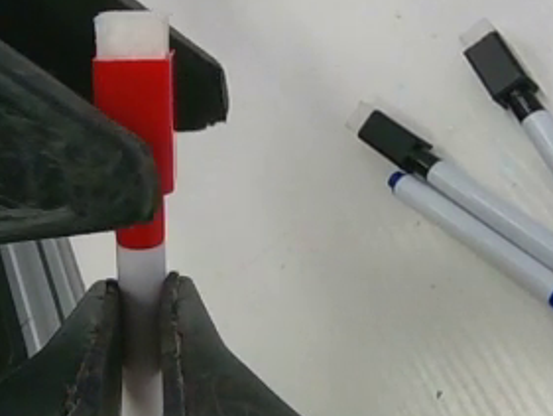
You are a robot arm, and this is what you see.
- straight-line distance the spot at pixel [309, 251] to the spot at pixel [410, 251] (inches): 1.7
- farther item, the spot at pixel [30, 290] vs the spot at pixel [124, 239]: spot at pixel [30, 290]
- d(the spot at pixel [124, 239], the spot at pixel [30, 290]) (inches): 11.8
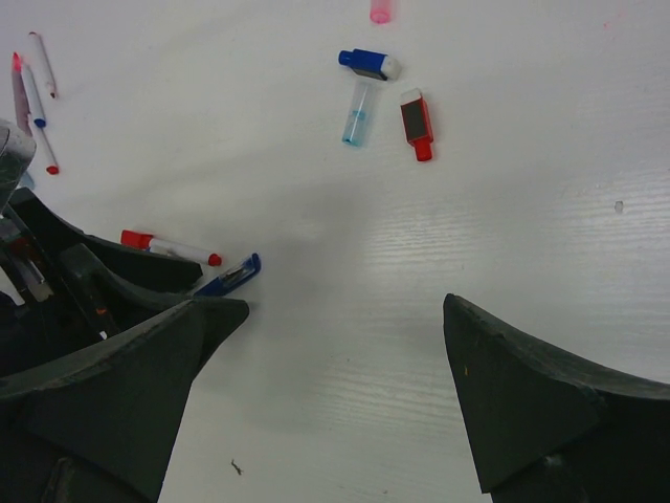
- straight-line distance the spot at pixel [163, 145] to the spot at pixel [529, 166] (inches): 11.1
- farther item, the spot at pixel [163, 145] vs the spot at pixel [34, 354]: spot at pixel [163, 145]
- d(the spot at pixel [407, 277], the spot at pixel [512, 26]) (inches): 5.8
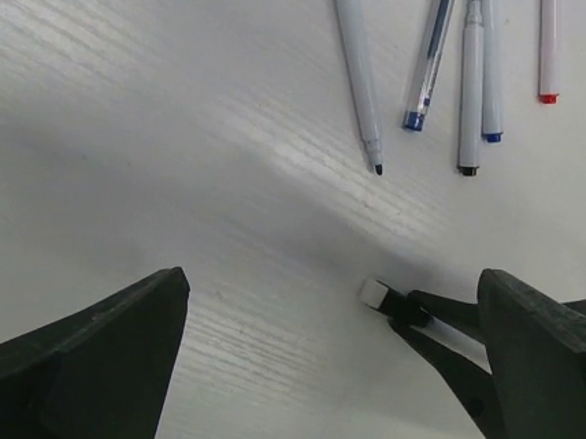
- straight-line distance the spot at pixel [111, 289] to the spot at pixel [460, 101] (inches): 7.0
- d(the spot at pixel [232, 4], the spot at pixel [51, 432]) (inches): 6.4
